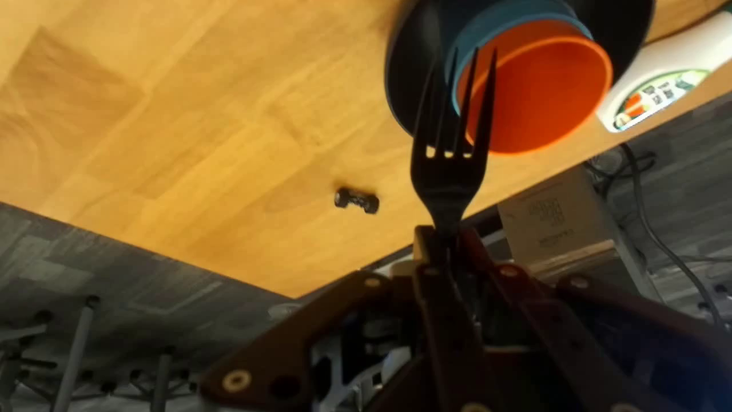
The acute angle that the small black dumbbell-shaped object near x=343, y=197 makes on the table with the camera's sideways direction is 25 degrees.
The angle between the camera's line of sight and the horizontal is 35 degrees.
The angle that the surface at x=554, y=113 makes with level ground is 79 degrees.
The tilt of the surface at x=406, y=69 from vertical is 30 degrees.
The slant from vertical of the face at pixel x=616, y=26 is 25 degrees.
